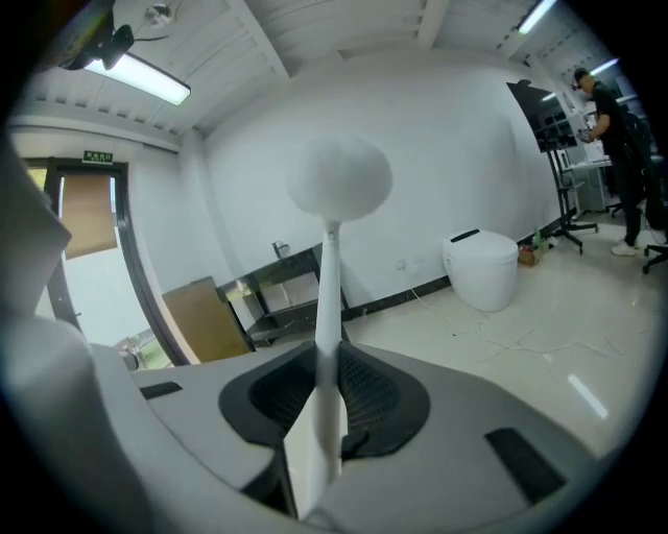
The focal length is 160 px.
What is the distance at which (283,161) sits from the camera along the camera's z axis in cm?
141.9

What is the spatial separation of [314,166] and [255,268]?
1.857 m

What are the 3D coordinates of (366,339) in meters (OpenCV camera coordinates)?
(0.321, 0.671, 1.258)

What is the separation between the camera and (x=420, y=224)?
4.457 ft

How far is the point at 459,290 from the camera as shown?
3.670 feet

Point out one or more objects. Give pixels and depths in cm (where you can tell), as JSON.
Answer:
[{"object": "stick", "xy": [328, 313], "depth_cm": 11.5}, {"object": "person", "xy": [611, 115]}]

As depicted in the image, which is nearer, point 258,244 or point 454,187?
point 454,187

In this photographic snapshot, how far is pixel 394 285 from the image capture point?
1.530 meters

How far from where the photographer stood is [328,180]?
0.121m

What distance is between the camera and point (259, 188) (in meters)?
1.524

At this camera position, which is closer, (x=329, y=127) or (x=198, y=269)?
(x=329, y=127)

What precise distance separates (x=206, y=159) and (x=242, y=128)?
65.6cm

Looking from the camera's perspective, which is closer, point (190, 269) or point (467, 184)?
point (467, 184)

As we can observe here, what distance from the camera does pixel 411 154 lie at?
1.217 meters

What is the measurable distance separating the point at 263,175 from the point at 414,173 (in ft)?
4.989

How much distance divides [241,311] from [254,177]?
1.530 metres

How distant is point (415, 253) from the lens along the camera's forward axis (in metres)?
1.427

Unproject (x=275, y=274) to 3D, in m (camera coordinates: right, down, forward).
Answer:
(-0.404, 0.096, 1.126)
